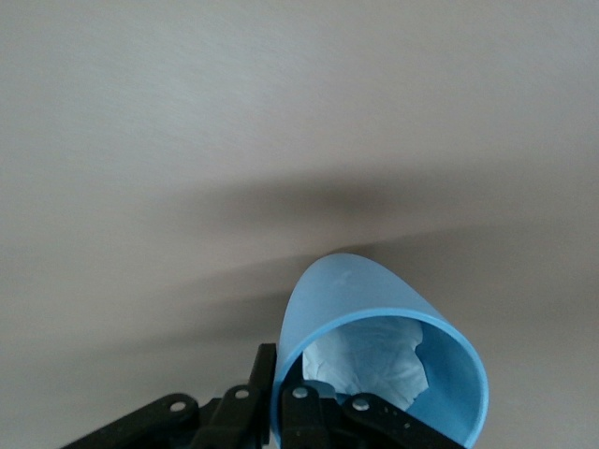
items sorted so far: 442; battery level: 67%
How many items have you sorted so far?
I have sorted 442 items so far.

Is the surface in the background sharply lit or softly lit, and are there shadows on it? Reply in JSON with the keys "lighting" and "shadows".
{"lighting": "soft", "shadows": true}

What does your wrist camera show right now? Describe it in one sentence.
A light blue cup with a crumpled white tissue-like item inside lies tilted at my black gripper fingers, against a plain pale grey surface with soft shadows.

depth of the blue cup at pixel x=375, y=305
about 12.9 cm

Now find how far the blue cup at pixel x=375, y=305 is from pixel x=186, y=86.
about 16.5 cm

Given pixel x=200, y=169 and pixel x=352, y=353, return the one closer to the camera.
pixel x=352, y=353

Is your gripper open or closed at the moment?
Closed on the cup's rim

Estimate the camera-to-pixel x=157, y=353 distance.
about 24.9 cm

